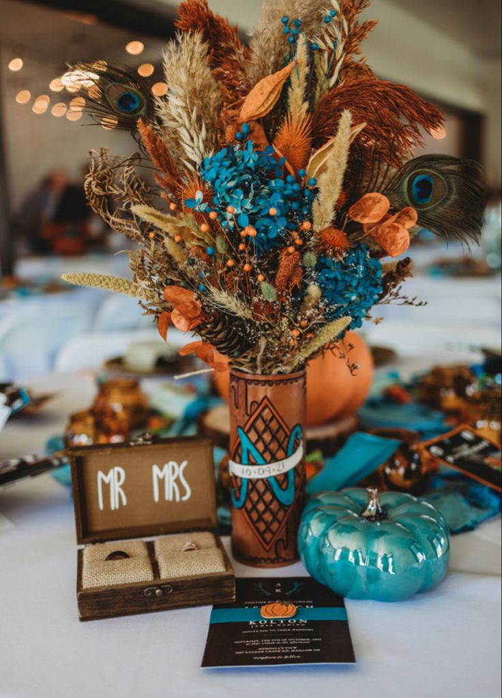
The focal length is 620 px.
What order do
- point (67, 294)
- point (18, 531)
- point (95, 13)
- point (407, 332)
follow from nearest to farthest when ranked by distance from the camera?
point (18, 531) → point (407, 332) → point (67, 294) → point (95, 13)

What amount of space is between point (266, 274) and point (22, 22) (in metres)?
6.75

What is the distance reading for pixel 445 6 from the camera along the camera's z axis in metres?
7.09

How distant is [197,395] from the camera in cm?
160

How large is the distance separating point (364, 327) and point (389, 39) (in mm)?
5211

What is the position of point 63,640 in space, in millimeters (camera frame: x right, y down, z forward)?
(-223, 347, 742)

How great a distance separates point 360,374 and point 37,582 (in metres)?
0.72

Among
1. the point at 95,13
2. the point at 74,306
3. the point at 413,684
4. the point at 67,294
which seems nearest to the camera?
the point at 413,684

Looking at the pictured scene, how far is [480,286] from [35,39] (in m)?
5.71

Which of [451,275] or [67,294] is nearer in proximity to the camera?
[67,294]

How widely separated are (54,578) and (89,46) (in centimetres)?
773

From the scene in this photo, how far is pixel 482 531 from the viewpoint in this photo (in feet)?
3.26

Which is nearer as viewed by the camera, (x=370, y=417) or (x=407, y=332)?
(x=370, y=417)

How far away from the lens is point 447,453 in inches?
44.1

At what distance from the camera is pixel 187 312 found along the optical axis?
2.49 ft

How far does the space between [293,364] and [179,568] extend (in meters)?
0.30

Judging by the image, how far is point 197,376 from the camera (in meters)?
1.90

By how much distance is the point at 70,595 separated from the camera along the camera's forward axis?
0.84 m

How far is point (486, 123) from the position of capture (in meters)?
9.62

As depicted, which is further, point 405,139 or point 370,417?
point 370,417

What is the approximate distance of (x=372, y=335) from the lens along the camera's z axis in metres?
2.54

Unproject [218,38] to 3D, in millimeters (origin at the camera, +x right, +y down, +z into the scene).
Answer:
(-44, -417, 837)

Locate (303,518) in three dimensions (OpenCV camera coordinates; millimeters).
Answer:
(72, 234, 861)
